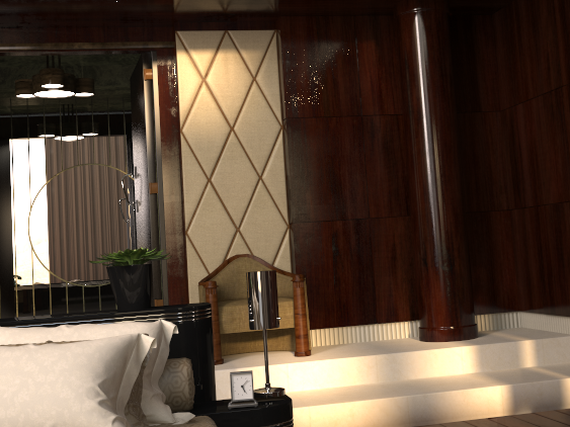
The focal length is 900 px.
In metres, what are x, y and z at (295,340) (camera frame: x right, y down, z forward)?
(0.06, 0.69, 4.96)

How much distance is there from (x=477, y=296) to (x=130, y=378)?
135 inches

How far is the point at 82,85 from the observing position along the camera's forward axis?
5.98 meters

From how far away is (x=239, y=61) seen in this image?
525cm

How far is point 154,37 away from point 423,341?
7.72 ft

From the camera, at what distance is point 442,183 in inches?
195

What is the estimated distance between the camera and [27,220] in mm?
6842

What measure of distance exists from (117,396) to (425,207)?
301 centimetres

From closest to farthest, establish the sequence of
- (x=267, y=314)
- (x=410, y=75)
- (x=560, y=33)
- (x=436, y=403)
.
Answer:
(x=267, y=314) < (x=436, y=403) < (x=560, y=33) < (x=410, y=75)

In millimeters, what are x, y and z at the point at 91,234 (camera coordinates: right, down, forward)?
(-1469, 154, 6922)

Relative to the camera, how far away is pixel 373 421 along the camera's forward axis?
13.3ft

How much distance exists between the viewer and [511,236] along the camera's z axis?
17.8 feet

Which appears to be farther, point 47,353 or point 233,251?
point 233,251

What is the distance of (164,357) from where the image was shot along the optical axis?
8.76 ft

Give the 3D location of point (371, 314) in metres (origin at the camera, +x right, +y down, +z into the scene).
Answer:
(0.50, 0.58, 5.22)

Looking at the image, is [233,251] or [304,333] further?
[233,251]

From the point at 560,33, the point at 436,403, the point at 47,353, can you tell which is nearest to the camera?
the point at 47,353

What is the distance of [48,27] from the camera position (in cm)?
519

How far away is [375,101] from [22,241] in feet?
10.0

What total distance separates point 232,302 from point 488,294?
1593 millimetres

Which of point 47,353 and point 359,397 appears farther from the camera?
point 359,397

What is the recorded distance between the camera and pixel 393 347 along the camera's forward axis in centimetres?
482

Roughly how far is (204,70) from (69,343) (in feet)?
10.5
